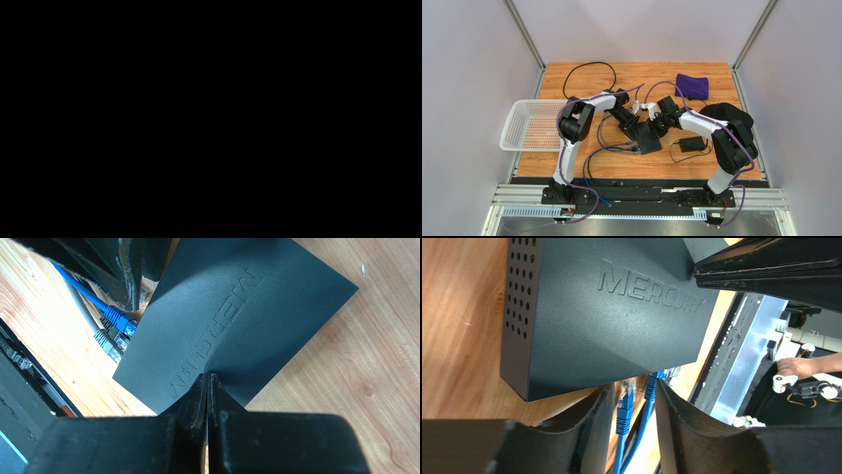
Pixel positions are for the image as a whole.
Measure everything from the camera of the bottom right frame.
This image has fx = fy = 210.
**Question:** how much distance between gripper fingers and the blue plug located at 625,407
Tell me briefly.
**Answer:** The blue plug located at 625,407 lies roughly 24 millimeters from the fingertips.

